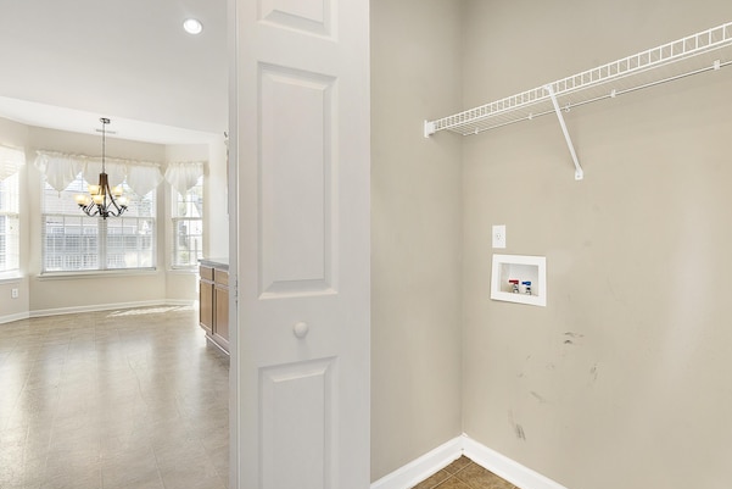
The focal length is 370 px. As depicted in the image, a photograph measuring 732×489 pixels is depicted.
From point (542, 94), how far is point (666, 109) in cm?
48

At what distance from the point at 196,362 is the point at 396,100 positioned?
3.37m

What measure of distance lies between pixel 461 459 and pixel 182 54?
12.2 feet

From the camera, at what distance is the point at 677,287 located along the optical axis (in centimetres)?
139

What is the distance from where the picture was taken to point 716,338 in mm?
1319

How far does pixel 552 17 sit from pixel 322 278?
1.59 meters

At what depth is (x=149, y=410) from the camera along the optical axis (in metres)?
2.78

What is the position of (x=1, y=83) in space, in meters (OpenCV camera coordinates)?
(-3.74, -1.65, 3.77)

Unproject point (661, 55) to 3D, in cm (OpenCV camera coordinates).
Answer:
(110, -70, 140)

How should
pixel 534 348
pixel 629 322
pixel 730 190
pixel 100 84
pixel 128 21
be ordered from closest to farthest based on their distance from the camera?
pixel 730 190
pixel 629 322
pixel 534 348
pixel 128 21
pixel 100 84

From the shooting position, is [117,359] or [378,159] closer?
[378,159]

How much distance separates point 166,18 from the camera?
8.90 ft

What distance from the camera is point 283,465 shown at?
124 centimetres

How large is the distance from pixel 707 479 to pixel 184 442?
8.54 ft

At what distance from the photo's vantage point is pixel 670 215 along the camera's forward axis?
4.60 feet

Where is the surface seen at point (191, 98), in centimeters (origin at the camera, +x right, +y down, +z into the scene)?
(-198, -167, 421)

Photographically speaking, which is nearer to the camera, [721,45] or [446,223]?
[721,45]

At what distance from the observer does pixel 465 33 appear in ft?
6.77

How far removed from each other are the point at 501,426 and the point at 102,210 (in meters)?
6.43

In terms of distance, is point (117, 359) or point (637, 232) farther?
point (117, 359)

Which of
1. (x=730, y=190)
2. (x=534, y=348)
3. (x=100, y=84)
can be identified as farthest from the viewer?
(x=100, y=84)

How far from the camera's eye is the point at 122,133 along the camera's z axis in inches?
244

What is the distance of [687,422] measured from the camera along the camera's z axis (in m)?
1.39
